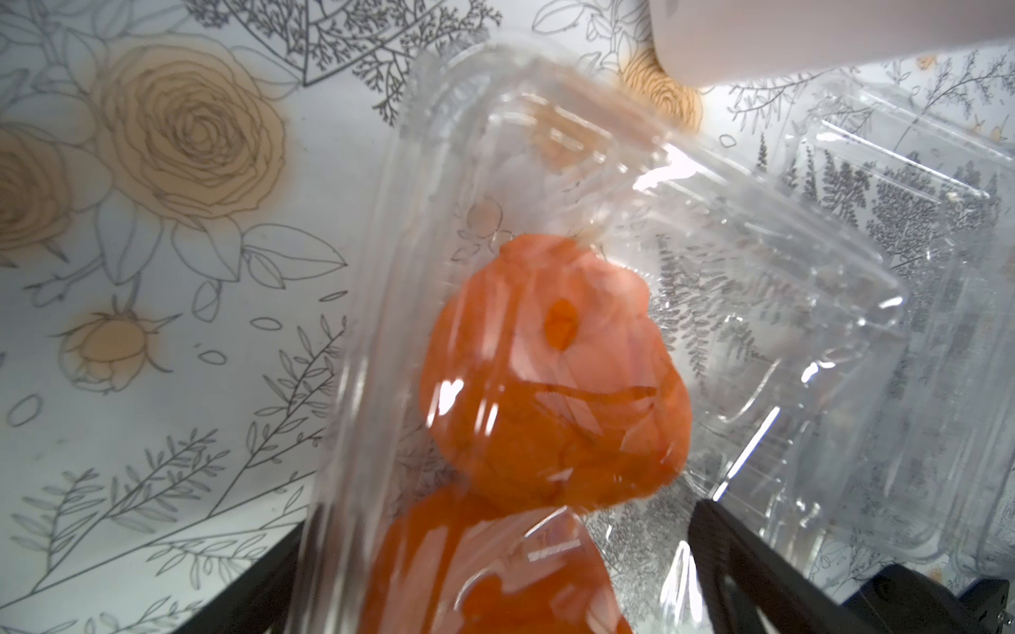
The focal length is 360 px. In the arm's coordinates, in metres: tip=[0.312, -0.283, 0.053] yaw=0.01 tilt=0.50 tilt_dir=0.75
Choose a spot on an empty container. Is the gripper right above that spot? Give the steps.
Empty container: pixel (906, 181)
Going straight down, the gripper lands at: (475, 450)
Error right in the picture: about 0.240 m
Error up in the picture: about 0.102 m
Picture right, in the arm's axes = (cos(yaw), sin(yaw)) = (cos(0.01), sin(0.01)) = (1.000, 0.010)
Picture up, in the arm's axes = (-sin(yaw), cos(yaw)) = (-0.010, 1.000)
Move = error right * picture right + error up * picture up = 0.240 * (1.000, 0.010) + 0.102 * (-0.010, 1.000) = (0.239, 0.104) m
New position = tip + move = (0.312, -0.283) + (0.239, 0.104) = (0.551, -0.179) m
Length of the move = sqrt(0.239^2 + 0.104^2) = 0.261 m
Lined up (within 0.02 m)? 0.261 >= 0.02, so no
